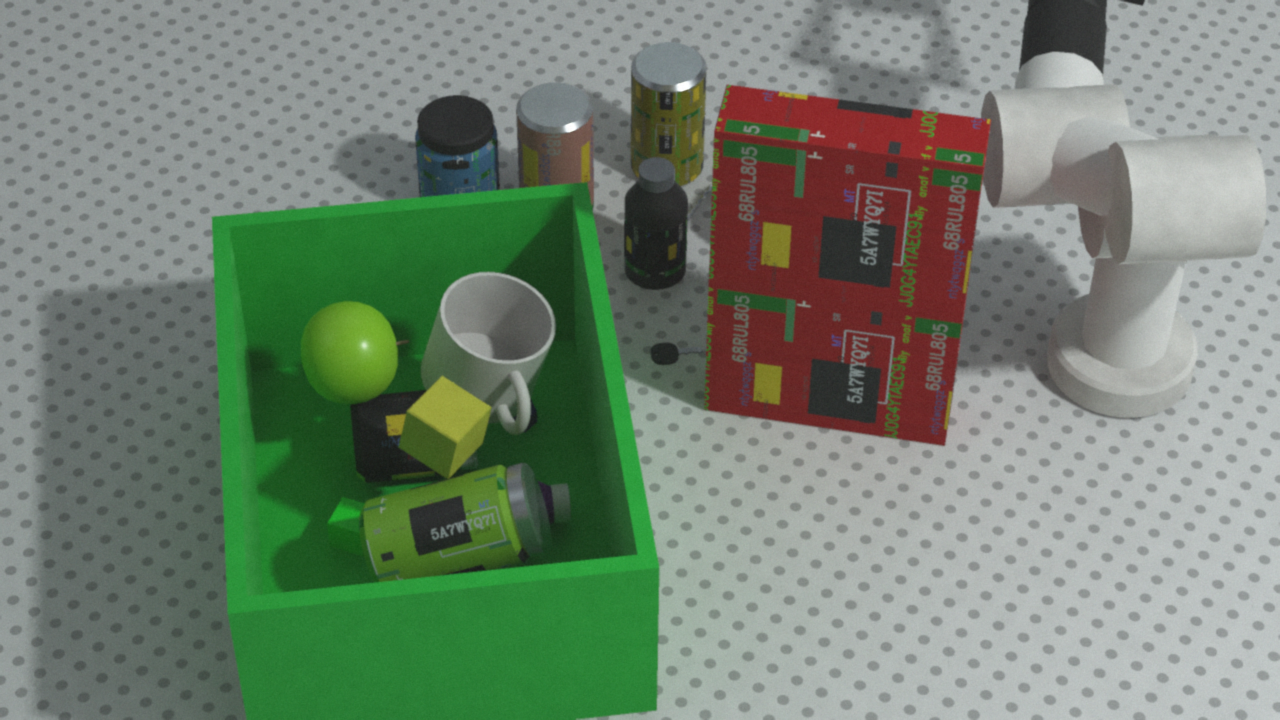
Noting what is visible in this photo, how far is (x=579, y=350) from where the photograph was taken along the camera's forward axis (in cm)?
215.6

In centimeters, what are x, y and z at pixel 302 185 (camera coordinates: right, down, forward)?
(-30.3, -15.7, 232.4)

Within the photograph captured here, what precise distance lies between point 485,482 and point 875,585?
32.2 centimetres

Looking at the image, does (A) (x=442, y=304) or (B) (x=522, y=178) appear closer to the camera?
(A) (x=442, y=304)

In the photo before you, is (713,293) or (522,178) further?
(522,178)

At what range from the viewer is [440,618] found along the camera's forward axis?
1.815m

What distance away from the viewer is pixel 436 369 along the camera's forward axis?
79.57 inches

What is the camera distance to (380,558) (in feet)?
6.314

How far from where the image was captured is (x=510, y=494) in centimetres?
191.8

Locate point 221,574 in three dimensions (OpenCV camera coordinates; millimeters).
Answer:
(-327, 167, 2018)

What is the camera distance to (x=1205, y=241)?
75.60 inches

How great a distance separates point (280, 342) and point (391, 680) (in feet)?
1.293

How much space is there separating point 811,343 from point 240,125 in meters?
0.632

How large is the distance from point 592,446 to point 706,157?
0.367m

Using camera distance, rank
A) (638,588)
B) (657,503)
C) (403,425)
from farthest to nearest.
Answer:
1. (657,503)
2. (403,425)
3. (638,588)

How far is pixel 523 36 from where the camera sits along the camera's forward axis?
246.9 centimetres

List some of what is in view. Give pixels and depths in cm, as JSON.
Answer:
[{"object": "key", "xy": [670, 353], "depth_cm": 218.0}, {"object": "mug", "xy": [491, 343], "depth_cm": 208.9}]

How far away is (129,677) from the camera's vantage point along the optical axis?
1949 millimetres
